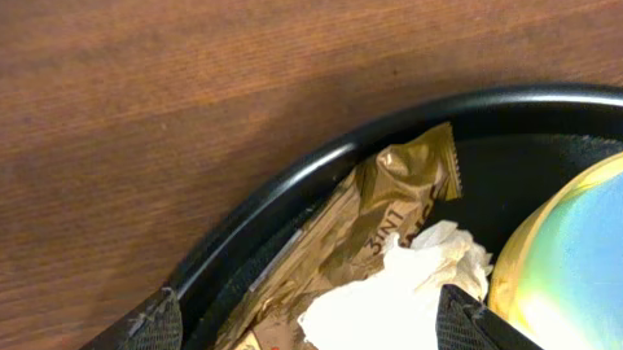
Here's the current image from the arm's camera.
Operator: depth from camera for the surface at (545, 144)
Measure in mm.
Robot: 181
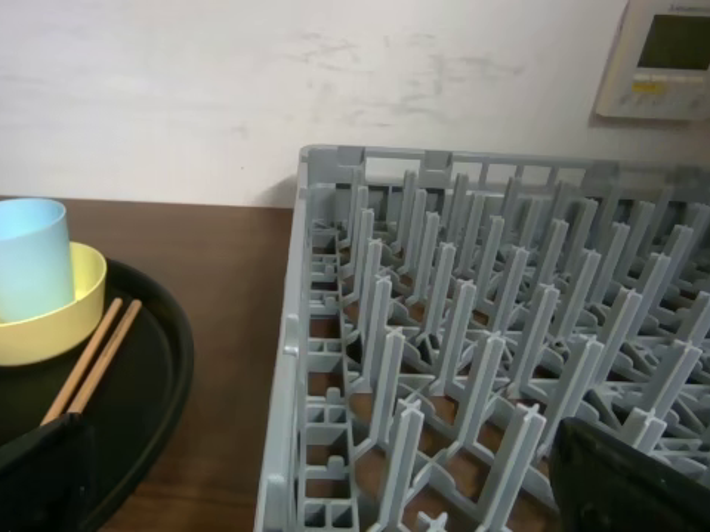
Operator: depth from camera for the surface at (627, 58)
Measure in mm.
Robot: 563
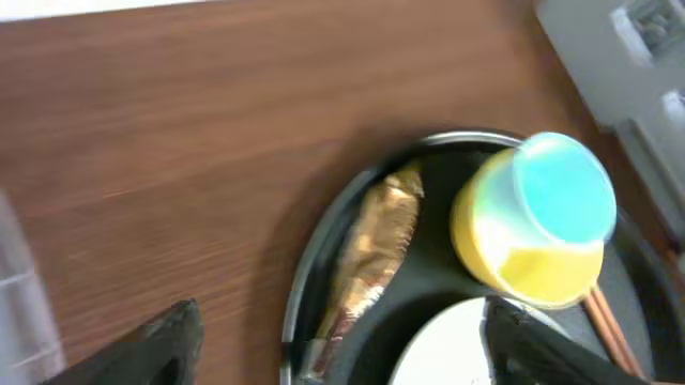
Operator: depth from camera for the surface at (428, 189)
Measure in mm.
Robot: 299
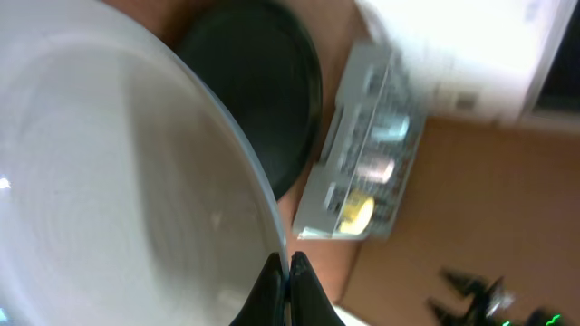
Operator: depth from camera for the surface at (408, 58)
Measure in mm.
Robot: 825
